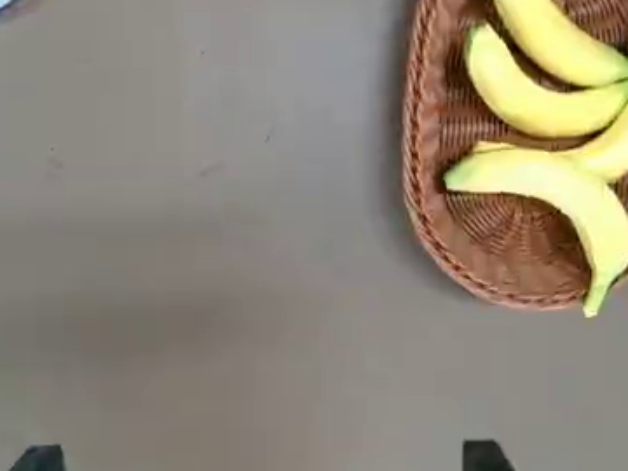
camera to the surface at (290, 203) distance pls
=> Somewhere near 63.1 centimetres.
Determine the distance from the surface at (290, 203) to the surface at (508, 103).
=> That's roughly 21.3 centimetres.
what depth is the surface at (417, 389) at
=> Close to 66.4 centimetres.
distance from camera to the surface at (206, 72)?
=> The depth is 60.9 centimetres.
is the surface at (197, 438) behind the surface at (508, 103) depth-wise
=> yes
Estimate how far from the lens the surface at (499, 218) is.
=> Roughly 62.8 centimetres from the viewpoint.
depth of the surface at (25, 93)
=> Depth: 60.7 centimetres.
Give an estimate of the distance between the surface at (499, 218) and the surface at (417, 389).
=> Roughly 18.4 centimetres in a straight line.
